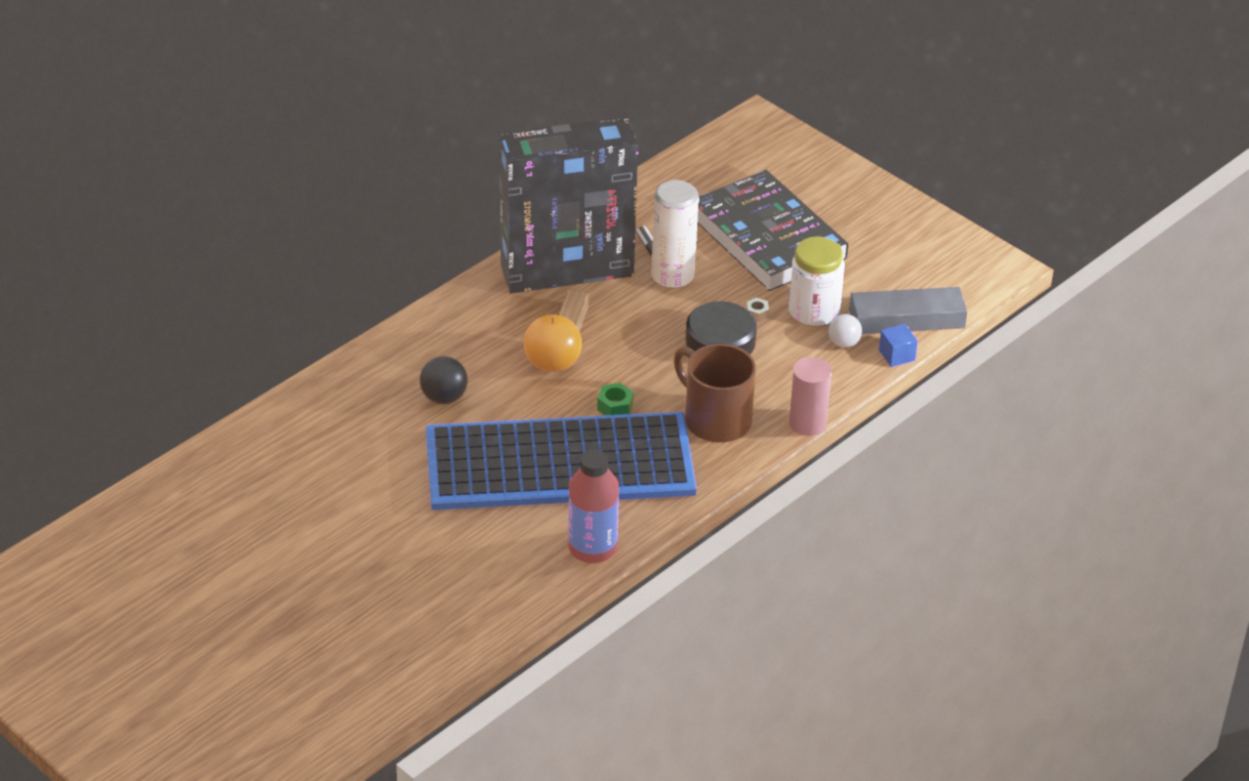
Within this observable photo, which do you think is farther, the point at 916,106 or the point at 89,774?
the point at 916,106

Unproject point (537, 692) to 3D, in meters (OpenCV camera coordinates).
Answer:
(-0.072, 0.250, 2.315)

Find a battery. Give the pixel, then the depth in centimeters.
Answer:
(645,238), 350.6 centimeters

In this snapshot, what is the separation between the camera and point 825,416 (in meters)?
3.258

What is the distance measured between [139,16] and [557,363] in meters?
1.896

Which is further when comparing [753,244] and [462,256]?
[462,256]

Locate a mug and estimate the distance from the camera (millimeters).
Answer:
[717,390], 3200 millimeters

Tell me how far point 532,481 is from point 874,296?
1.702 ft

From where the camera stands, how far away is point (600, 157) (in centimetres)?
333.1

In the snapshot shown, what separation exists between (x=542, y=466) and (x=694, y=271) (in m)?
0.397

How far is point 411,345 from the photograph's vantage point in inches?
132.62

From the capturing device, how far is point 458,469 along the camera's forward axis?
3.189m

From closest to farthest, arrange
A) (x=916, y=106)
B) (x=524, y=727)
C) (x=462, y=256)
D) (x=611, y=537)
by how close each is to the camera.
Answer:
1. (x=524, y=727)
2. (x=611, y=537)
3. (x=462, y=256)
4. (x=916, y=106)

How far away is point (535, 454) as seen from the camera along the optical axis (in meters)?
3.213

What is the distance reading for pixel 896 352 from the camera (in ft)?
10.968

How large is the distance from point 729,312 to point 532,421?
11.46 inches

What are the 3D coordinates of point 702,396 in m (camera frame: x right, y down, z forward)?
(0.089, 0.007, 3.216)

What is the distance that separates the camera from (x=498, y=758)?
7.620 ft

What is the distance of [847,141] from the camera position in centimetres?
469.8
